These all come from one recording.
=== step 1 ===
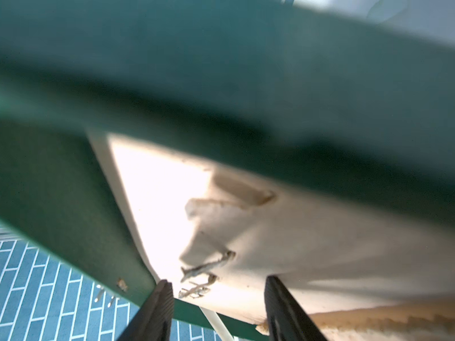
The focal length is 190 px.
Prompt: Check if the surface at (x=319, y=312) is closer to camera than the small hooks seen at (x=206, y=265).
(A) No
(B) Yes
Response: (A) No

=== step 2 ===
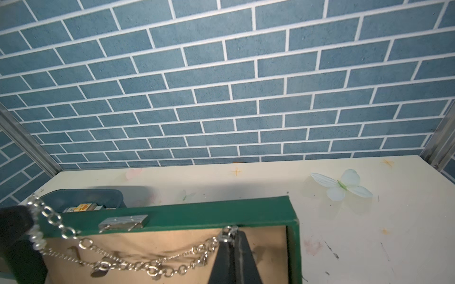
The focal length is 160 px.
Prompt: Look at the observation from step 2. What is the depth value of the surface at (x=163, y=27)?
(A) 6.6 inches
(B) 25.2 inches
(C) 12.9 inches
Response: (C) 12.9 inches

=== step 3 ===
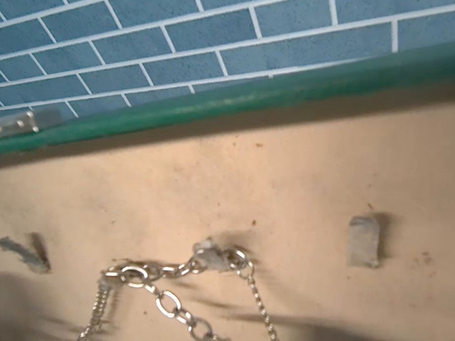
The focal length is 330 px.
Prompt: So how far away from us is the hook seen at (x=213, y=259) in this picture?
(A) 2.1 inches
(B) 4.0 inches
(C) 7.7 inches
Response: (B) 4.0 inches

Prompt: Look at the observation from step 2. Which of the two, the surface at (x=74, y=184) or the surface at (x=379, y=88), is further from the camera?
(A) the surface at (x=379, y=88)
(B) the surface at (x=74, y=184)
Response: (B) the surface at (x=74, y=184)

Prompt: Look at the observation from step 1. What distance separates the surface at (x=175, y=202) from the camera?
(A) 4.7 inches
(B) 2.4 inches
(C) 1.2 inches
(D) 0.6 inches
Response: (B) 2.4 inches

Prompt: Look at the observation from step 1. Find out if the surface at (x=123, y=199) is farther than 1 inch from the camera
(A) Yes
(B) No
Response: (A) Yes

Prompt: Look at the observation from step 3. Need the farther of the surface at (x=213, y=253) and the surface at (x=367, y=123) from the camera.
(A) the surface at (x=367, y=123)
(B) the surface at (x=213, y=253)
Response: (B) the surface at (x=213, y=253)

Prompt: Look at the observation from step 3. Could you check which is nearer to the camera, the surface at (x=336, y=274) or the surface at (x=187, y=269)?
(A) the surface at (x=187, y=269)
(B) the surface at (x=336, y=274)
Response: (B) the surface at (x=336, y=274)

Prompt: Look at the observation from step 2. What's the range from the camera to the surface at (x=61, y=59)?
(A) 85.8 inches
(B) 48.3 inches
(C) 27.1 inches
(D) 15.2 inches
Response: (D) 15.2 inches

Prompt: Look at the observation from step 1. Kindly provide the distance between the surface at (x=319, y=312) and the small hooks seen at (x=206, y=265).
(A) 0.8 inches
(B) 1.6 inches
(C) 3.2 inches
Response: (C) 3.2 inches

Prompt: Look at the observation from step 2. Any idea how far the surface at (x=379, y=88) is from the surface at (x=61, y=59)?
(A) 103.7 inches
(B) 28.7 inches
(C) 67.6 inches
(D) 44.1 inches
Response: (B) 28.7 inches

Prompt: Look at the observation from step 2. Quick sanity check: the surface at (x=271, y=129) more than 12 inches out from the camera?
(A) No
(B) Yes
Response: (B) Yes

